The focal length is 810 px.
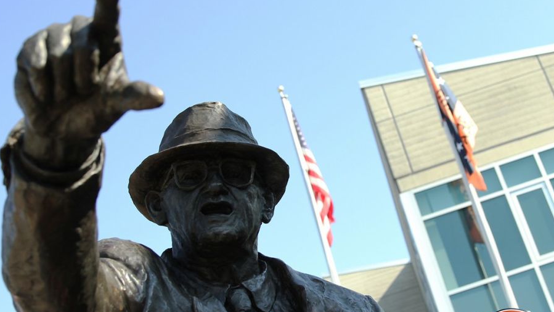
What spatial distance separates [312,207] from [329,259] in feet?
3.62

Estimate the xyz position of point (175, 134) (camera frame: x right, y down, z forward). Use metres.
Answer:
(-0.35, -0.07, 2.83)

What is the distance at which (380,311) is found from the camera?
299 centimetres

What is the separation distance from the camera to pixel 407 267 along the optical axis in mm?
27332

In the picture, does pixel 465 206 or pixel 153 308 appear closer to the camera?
pixel 153 308

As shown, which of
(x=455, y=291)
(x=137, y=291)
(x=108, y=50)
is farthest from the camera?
(x=455, y=291)

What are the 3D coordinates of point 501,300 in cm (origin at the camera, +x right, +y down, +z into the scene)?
(565, 363, 2009)

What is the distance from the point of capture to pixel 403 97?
23.1 m

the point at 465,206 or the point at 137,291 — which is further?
the point at 465,206

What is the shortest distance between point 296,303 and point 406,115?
20.4 metres

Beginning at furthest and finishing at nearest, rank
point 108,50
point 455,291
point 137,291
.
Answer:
point 455,291 > point 137,291 > point 108,50

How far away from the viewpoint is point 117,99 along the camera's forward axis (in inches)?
68.6

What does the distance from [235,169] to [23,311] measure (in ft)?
3.09

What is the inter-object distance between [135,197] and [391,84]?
20.7 m

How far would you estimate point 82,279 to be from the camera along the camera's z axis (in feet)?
6.91

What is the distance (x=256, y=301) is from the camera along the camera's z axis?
8.85 feet

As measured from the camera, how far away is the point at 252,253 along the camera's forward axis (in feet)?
9.31

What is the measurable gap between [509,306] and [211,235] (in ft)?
53.6

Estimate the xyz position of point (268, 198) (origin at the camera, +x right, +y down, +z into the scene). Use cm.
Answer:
(-3, 16, 303)

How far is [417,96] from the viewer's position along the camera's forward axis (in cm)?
2303

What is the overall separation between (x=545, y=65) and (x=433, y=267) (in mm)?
6466

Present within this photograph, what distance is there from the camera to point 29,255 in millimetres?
1977
